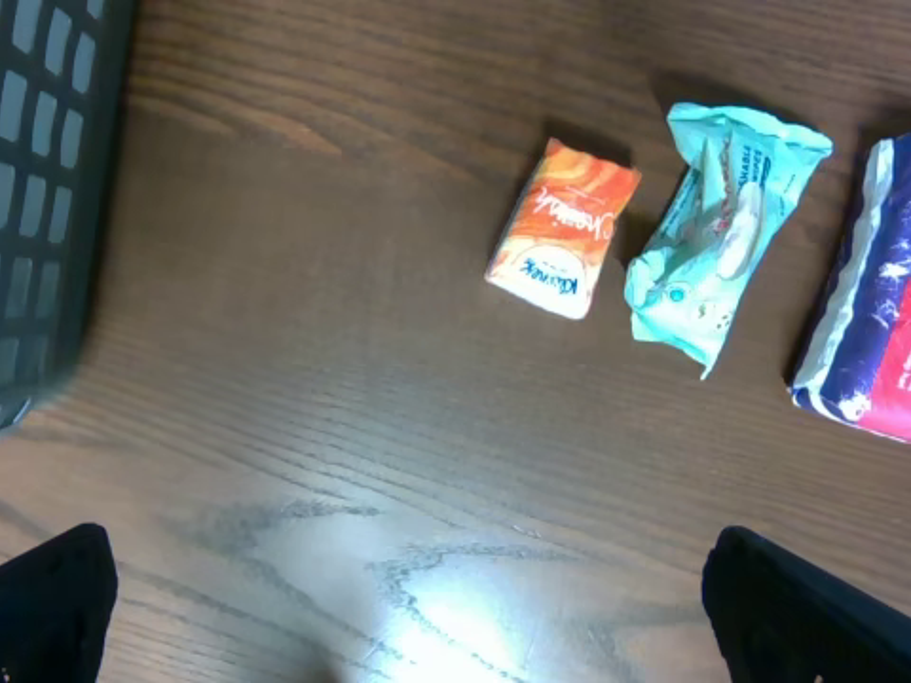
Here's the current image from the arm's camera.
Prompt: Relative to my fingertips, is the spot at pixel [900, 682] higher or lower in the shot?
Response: lower

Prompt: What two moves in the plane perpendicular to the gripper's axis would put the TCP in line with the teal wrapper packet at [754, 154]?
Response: right by 0.154 m, then up by 0.028 m

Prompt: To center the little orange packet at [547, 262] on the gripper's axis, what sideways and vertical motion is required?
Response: right by 0.065 m, then down by 0.020 m

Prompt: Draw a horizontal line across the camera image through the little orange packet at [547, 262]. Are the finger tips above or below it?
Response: below

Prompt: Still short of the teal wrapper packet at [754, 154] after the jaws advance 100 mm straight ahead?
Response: yes

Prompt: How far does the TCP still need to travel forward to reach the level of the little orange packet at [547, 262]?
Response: roughly 0.203 m

